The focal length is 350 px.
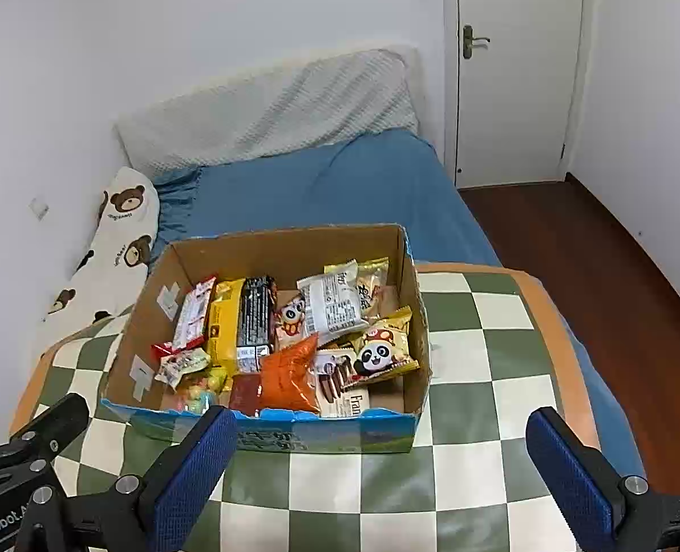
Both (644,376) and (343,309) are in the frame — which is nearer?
(343,309)

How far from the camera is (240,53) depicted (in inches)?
57.22

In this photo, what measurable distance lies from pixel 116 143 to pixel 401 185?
1565 mm

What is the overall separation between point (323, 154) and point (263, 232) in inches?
51.71

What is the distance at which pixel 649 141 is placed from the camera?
4.079ft

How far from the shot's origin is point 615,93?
54.08 inches

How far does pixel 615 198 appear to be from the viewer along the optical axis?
5.468 feet

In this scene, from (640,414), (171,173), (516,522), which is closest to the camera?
(516,522)

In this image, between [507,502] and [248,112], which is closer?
[507,502]

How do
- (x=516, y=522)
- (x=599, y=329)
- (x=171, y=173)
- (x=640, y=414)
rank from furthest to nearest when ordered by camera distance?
(x=171, y=173), (x=599, y=329), (x=640, y=414), (x=516, y=522)

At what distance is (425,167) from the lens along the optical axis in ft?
4.957

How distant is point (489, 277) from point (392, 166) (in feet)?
3.614

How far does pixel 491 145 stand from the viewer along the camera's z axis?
204.4cm

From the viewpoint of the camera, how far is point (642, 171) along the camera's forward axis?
136.7 centimetres

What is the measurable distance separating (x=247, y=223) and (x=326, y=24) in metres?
1.079

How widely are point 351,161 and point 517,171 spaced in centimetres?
134.8

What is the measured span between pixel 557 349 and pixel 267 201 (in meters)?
1.281

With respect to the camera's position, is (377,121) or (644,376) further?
(377,121)

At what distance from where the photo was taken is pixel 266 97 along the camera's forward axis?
1593 millimetres

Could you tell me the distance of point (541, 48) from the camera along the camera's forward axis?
61.35 inches

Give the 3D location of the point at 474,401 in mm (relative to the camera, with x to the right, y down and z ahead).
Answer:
(162, 152, 381)

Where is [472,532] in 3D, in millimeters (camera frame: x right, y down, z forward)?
(136, 276, 282)

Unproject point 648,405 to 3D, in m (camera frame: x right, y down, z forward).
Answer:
(1.326, 0.539, 0.988)
